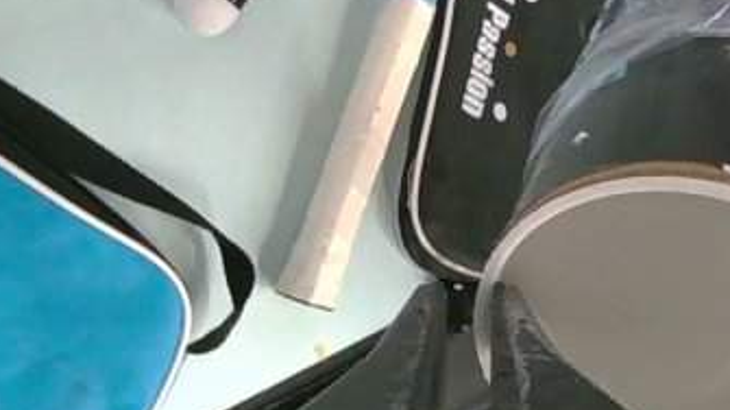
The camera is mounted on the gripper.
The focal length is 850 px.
If someone slid the white cap @ 201,7 over to the black cover @ 467,155, would it travel up or down in the frame?
down
Determine whether the white cap @ 201,7 must be displaced right or left in the image frame to align with the gripper.
right
which way does the white cap @ 201,7 need to move to get to the black cover @ 467,155? left or right?
right
